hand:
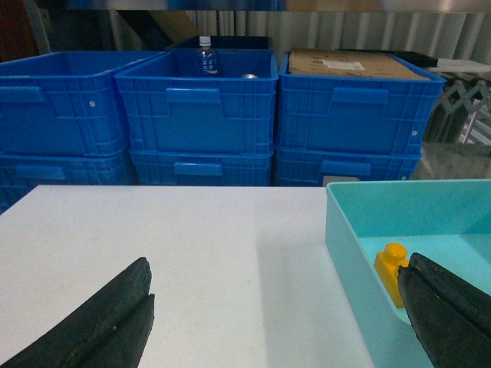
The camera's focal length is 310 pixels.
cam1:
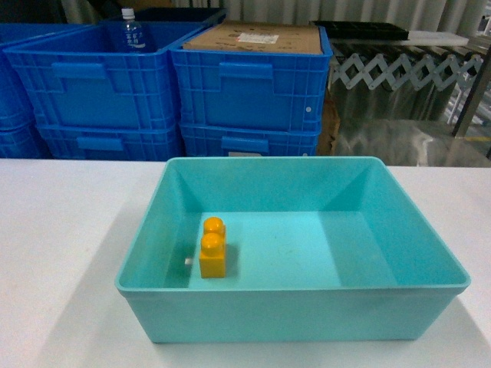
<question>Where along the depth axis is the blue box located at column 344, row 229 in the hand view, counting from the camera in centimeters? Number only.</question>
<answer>37.7</answer>
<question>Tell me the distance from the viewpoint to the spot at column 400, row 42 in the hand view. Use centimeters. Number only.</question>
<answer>190.8</answer>
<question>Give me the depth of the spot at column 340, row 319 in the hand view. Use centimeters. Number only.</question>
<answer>37.2</answer>
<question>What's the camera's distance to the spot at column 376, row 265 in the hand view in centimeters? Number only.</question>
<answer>41.6</answer>
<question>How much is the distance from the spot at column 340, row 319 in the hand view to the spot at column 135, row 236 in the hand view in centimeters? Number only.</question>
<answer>33.7</answer>
